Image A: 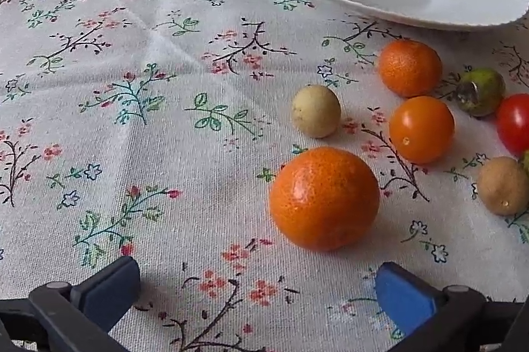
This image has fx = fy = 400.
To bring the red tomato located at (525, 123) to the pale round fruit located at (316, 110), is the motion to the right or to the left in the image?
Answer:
left
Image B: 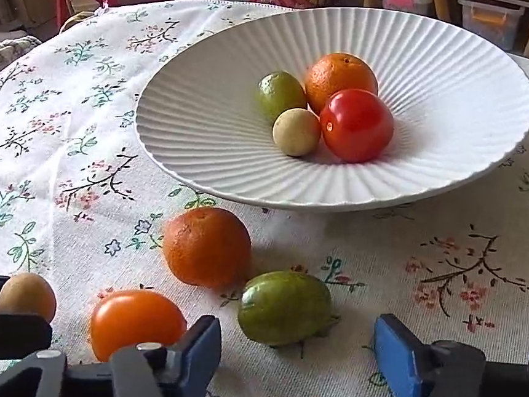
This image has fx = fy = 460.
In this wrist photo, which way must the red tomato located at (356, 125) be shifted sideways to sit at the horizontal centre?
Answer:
left
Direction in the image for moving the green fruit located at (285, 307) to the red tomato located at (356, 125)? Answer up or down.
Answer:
up
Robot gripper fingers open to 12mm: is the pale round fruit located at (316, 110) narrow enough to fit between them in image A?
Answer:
no
